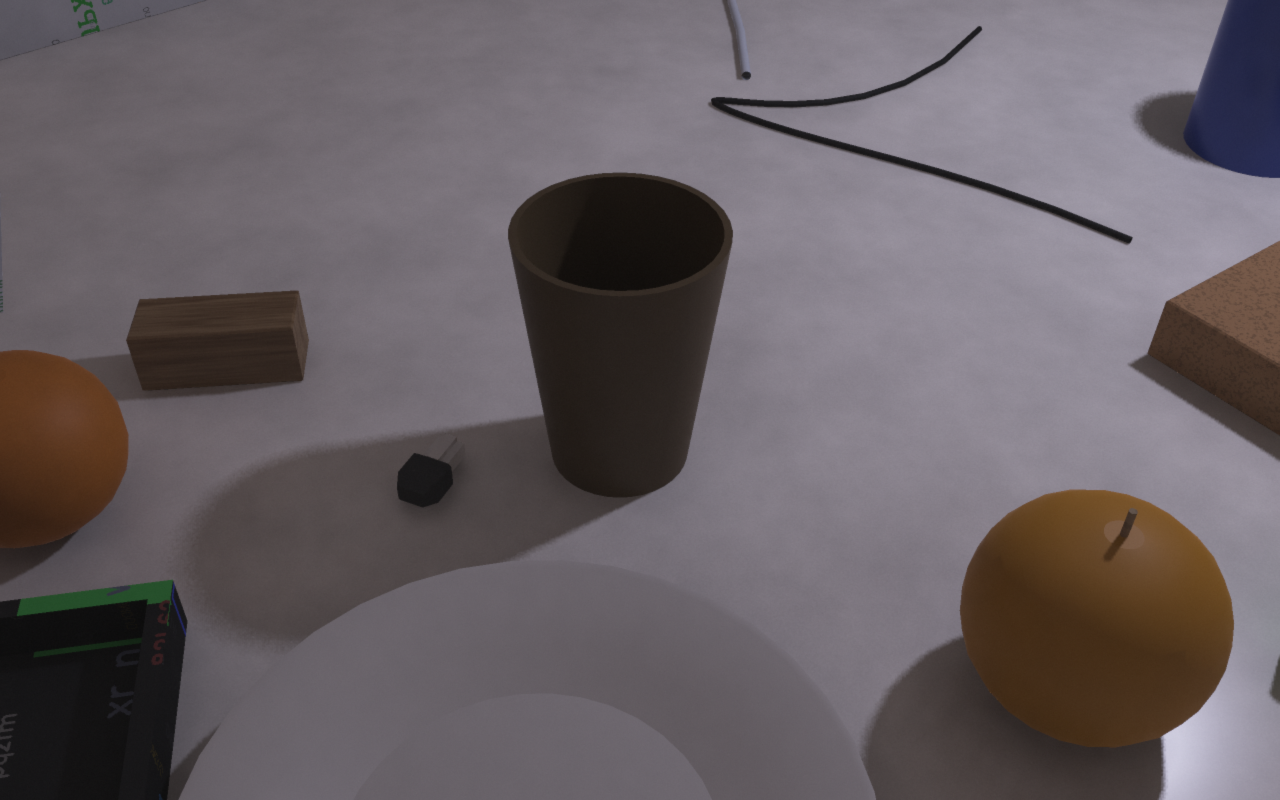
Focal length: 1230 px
Question: please estimate depth for the plug near (430, 472)
I need it in millimeters. A rough figure will do. Answer in JSON.
Answer: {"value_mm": 480}

Question: please estimate depth for the point at (314, 688)
I need it in millimeters. A rough figure will do. Answer in JSON.
Answer: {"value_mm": 397}

Question: please estimate depth for the point at (247, 371)
I need it in millimeters. A rough figure will do. Answer in JSON.
Answer: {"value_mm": 531}

Question: please estimate depth for the block near (218, 340)
I need it in millimeters. A rough figure will do. Answer in JSON.
Answer: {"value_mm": 518}

Question: please estimate depth for the cup near (620, 341)
I need it in millimeters. A rough figure will do. Answer in JSON.
Answer: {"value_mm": 423}

Question: please estimate depth for the point at (529, 467)
I need it in millimeters. A rough figure will do. Answer in JSON.
Answer: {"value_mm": 499}

